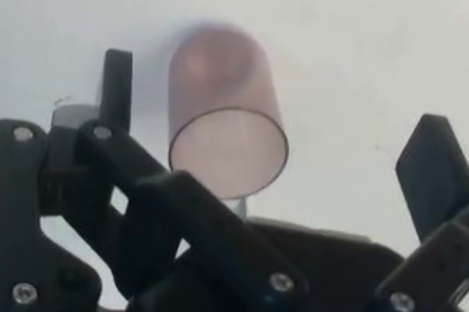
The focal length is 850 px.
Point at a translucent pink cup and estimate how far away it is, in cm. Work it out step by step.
Position in the image: (225, 116)
Opposite edges: (169, 117), (279, 113)
Size in pixels = sqrt((279 - 169)**2 + (117 - 113)**2) = 110 px
Actual size ~ 6.2 cm
Depth = focal length * actual size / size in pixels = 850 * 6.2 / 110 = 47.9 cm
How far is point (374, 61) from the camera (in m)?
0.547
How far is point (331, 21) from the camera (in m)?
0.527
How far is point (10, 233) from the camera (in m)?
0.155
